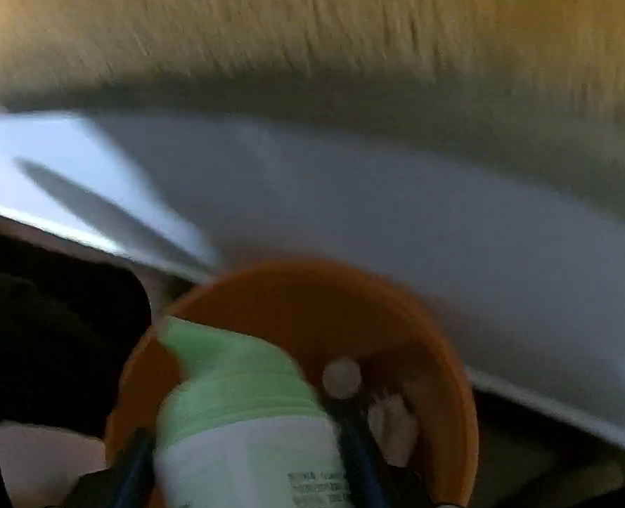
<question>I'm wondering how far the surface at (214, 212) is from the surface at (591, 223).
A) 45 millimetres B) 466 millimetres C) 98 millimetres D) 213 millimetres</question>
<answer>D)</answer>
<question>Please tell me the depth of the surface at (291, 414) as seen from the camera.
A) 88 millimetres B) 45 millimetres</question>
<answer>A)</answer>
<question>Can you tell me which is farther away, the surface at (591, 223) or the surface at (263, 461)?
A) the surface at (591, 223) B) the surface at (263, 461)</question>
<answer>A)</answer>
